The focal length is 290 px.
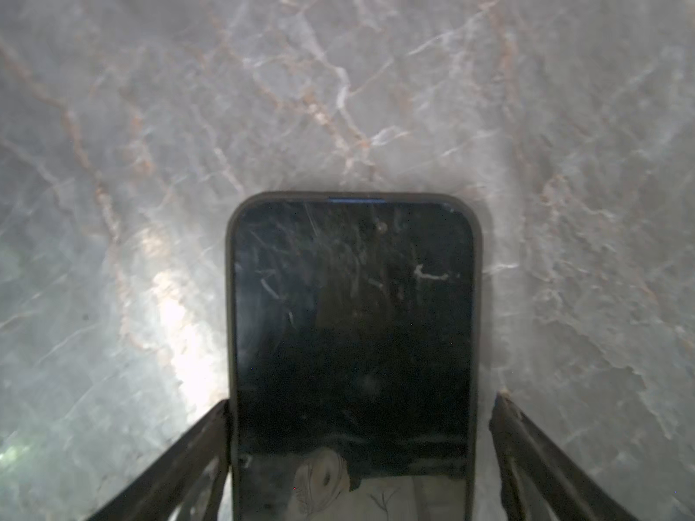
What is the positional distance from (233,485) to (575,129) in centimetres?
15.5

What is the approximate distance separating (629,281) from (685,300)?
2.2 cm

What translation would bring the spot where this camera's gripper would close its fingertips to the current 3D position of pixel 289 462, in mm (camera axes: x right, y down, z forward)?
(-22, 12, 0)

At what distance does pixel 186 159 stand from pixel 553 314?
0.13 m

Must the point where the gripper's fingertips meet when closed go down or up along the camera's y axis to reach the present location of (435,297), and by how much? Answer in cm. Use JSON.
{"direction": "up", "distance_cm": 3.6}

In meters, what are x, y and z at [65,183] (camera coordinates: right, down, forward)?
(-0.088, -0.023, 0.096)

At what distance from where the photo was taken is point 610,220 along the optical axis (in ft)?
0.31

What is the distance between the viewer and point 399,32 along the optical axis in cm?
9.1

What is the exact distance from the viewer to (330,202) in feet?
0.30

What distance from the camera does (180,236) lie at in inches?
3.82

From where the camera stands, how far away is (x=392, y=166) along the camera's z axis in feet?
0.31

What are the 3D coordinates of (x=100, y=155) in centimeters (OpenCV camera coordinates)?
(-7.7, -3.1, 9.6)

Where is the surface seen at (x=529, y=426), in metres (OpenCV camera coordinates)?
(0.049, 0.042, 0.078)

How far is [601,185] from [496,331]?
0.06 meters

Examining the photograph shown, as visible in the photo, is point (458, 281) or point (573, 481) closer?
point (573, 481)

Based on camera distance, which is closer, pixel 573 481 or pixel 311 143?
pixel 573 481

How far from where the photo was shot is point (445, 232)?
91 millimetres

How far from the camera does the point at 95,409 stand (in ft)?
0.34

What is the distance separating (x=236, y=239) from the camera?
0.09 meters

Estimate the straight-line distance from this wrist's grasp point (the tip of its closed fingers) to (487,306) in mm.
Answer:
54

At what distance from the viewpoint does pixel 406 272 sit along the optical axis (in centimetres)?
9.1

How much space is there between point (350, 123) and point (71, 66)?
0.09 meters

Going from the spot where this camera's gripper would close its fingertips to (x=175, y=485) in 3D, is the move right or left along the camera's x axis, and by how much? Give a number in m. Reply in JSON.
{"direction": "left", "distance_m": 0.042}

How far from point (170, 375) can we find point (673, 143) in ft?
0.60
